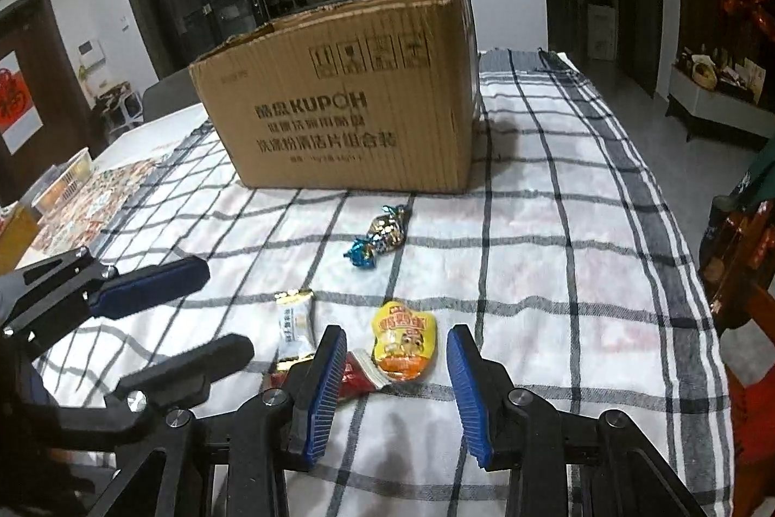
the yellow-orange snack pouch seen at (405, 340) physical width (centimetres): 3.4
